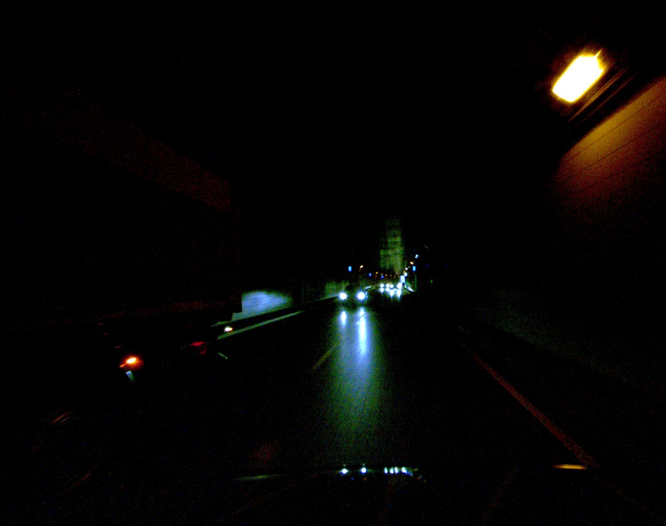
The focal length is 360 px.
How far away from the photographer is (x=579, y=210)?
4.83m

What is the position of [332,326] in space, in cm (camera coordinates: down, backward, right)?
(244, -1359, 1)

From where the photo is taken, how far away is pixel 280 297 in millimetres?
19420

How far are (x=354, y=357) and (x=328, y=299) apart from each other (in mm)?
23198

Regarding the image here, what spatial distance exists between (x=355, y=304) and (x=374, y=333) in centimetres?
1502

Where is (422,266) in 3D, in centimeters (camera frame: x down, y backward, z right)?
(43, -3723, 955)

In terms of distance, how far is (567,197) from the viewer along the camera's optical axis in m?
5.22

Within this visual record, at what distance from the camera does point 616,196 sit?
392 centimetres

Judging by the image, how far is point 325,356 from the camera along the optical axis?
810 cm

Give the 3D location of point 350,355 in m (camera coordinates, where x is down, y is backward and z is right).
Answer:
(2.14, -8.14, 0.41)

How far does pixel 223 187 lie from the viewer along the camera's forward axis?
4.87m

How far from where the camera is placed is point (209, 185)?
449cm

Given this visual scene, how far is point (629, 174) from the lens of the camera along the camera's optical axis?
380 cm

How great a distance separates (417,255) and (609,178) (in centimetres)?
3322

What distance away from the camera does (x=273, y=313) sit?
18.4 metres

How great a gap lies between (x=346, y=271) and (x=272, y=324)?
93.4 ft
